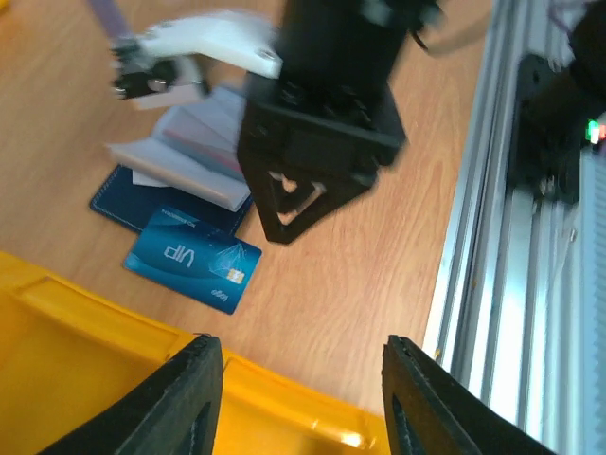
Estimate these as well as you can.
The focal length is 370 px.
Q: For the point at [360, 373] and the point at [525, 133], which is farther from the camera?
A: point at [525, 133]
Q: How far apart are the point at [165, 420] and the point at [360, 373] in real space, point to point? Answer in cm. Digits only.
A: 22.7
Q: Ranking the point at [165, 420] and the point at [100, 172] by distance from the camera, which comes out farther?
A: point at [100, 172]
